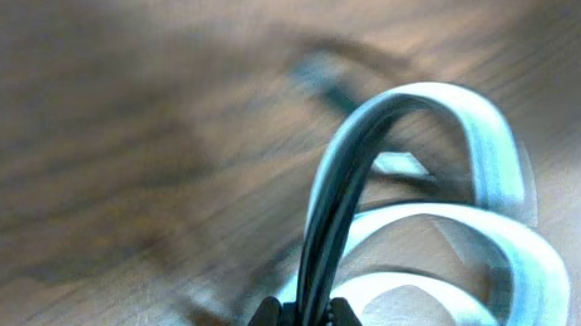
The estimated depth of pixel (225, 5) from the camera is 15.1 cm.
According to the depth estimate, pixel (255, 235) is 14.6 cm from the camera.
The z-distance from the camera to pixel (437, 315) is 16.1 cm.
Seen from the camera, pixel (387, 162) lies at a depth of 16.1 cm.
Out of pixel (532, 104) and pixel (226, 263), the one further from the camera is pixel (532, 104).
